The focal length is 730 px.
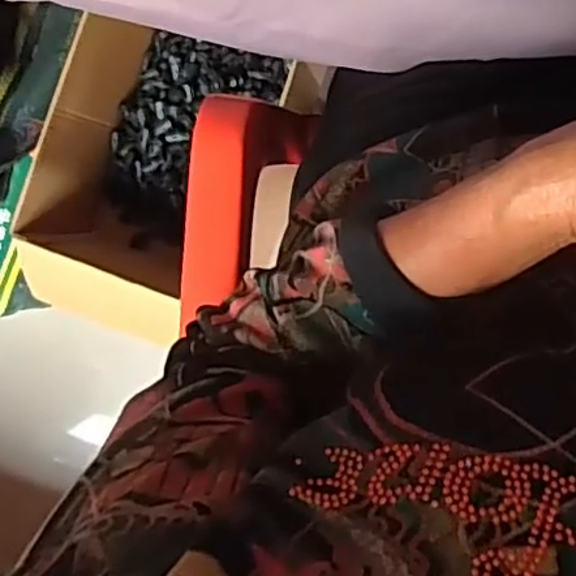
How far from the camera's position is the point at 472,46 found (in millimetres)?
368

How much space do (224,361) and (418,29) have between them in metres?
0.20

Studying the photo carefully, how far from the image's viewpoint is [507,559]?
203 mm

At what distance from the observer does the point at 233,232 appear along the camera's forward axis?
1.335 feet

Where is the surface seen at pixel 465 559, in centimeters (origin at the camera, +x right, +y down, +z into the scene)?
(4.7, 6.8, 20.2)

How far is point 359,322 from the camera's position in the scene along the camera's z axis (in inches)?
11.42

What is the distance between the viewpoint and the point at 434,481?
218mm

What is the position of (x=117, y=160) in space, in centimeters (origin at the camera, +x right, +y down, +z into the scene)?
(-21.1, -16.4, 90.9)

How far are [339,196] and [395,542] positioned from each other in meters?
0.25

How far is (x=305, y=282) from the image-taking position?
0.30m

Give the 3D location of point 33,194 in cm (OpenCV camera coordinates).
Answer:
(-27.0, -10.5, 78.7)

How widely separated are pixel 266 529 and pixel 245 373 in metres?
0.09

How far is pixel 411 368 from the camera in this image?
11.14 inches

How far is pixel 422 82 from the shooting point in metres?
0.43

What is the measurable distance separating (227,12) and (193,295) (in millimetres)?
163

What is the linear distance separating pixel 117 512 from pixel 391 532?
0.09 meters

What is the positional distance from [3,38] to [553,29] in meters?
0.70

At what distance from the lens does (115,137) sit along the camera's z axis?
2.963 ft
